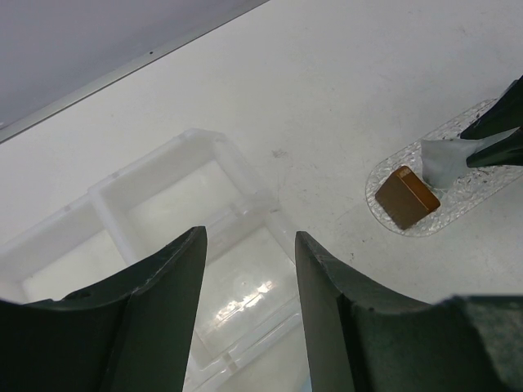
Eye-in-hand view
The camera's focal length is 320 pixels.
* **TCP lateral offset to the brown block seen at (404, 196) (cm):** 16.7 right
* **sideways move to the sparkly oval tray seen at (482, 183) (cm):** 30.5 right
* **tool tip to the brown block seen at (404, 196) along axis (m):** 0.155
